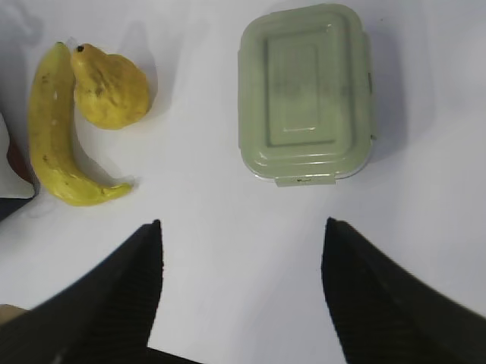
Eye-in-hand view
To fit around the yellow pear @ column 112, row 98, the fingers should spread 0.067 meters.
